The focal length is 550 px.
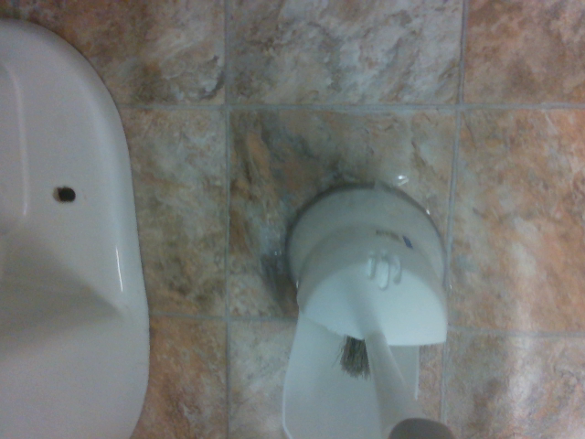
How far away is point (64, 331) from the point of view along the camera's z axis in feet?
1.471

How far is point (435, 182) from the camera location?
1.506 ft

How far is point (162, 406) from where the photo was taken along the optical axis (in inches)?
21.09

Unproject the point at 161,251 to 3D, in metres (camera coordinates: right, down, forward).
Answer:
(-0.121, 0.035, 0.505)

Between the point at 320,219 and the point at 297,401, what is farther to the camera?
the point at 320,219

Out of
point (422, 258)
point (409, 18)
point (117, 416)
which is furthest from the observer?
point (117, 416)

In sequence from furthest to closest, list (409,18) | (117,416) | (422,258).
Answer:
1. (117,416)
2. (409,18)
3. (422,258)

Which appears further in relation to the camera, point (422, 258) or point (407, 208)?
point (407, 208)

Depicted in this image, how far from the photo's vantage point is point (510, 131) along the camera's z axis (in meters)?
0.441

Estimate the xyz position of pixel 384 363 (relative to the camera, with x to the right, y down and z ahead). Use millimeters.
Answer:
(44, 73, 270)

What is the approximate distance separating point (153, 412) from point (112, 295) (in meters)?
0.127

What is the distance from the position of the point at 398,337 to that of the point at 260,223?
0.204 metres

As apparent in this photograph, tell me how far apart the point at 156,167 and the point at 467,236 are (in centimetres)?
27.3

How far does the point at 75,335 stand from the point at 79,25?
258mm

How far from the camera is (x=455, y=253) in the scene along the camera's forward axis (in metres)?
0.469

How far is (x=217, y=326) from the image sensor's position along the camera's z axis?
51.2 centimetres

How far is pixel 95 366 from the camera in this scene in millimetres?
466

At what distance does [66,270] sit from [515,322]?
39.4 cm

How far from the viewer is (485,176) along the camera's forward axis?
45.2 centimetres

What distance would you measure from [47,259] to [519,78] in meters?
0.425

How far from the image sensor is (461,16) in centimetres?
42.8

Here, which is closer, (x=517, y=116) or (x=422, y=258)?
(x=422, y=258)

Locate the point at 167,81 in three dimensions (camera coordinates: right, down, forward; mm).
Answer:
(-107, -111, 471)
